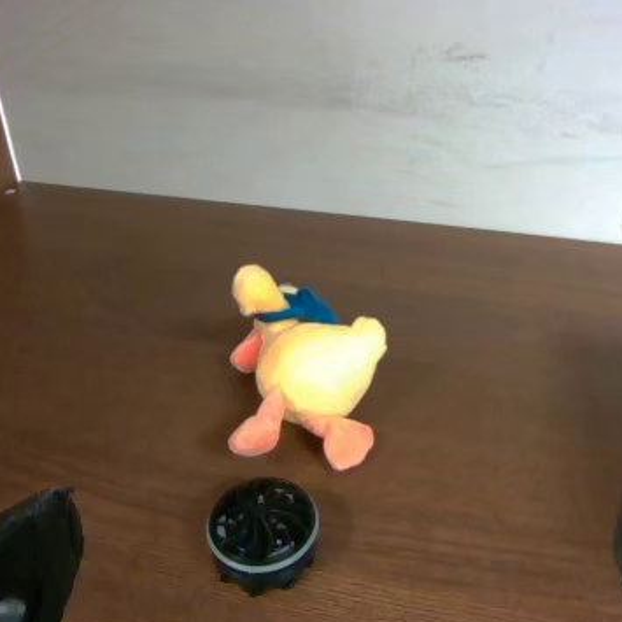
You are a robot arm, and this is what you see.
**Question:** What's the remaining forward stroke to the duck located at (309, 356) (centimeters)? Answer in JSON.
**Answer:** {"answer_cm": 20.9}

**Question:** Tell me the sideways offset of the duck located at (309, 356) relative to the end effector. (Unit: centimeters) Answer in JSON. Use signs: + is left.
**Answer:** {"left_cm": 2.4}

